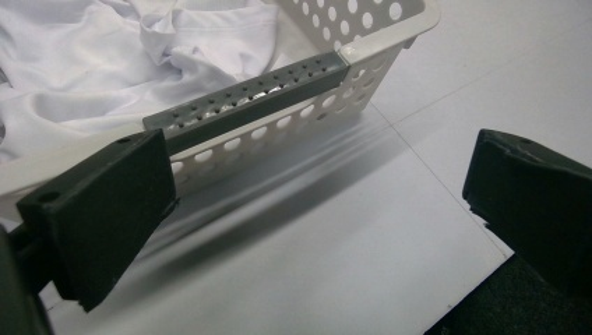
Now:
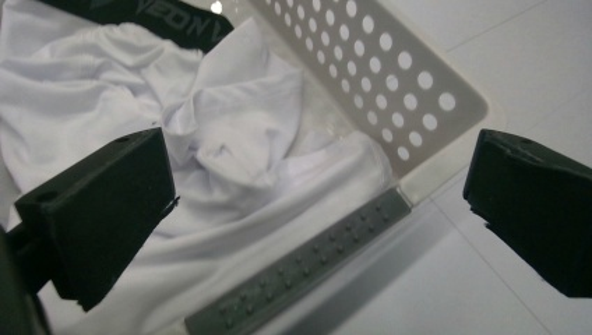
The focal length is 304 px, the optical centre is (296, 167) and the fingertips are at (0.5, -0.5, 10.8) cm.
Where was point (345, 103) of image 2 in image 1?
[315, 39]
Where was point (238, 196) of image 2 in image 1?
[204, 76]
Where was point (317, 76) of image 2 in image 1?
[292, 17]
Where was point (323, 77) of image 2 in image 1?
[297, 18]
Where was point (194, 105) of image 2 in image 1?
[173, 18]
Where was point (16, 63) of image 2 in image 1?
out of view
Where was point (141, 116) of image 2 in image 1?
[124, 28]
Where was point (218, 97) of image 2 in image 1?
[197, 19]
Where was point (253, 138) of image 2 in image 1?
[228, 58]
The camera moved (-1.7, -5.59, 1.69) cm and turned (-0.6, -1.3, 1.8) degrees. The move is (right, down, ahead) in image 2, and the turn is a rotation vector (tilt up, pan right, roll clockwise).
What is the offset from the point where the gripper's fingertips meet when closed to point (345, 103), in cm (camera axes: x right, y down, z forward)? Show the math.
In image 1: (315, 39)
Lens distortion: small
Without the rotation = (315, 39) rotated by (0.6, 1.3, -1.8) degrees = (318, 34)
Parallax in y = 34 - 103 = -69 px
Pixels from centre = 34 - 167 = -133 px
Depth = (focal length * move down - pixels from centre * move ahead) / parallax = (304 * (-5.59) - (-133) * 1.69) / (-69) = (-1699.36 - (-224.77)) / (-69) = -1474.59 / (-69) = 21.4 cm
Right of the camera = (x - centre x) * depth / focal length = (345 - 296) * 21.4 / 304 = 3.4 cm
Down from the camera = (y - centre y) * depth / focal length = (103 - 167) * 21.4 / 304 = -4.5 cm
From the fingertips = (right, down, depth) - fingertips = (3.4, -4.5, 21.4) - (0.5, -0.5, 10.8) = (2.9, -4.0, 10.6) cm
Between the fingers? no
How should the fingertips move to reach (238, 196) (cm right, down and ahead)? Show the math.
In image 1: (204, 76)
Lens distortion: small
Without the rotation = (204, 76) rotated by (0.6, 1.3, -1.8) degrees = (208, 76)
Parallax in y = 76 - 196 = -120 px
Pixels from centre = 76 - 167 = -91 px
Depth = (focal length * move down - pixels from centre * move ahead) / parallax = (304 * (-5.59) - (-91) * 1.69) / (-120) = (-1699.36 - (-153.79)) / (-120) = -1545.57 / (-120) = 12.9 cm
Right of the camera = (x - centre x) * depth / focal length = (238 - 296) * 12.9 / 304 = -2.5 cm
Down from the camera = (y - centre y) * depth / focal length = (196 - 167) * 12.9 / 304 = 1.2 cm
From the fingertips = (right, down, depth) - fingertips = (-2.5, 1.2, 12.9) - (0.5, -0.5, 10.8) = (-3.0, 1.7, 2.1) cm
Between the fingers? no
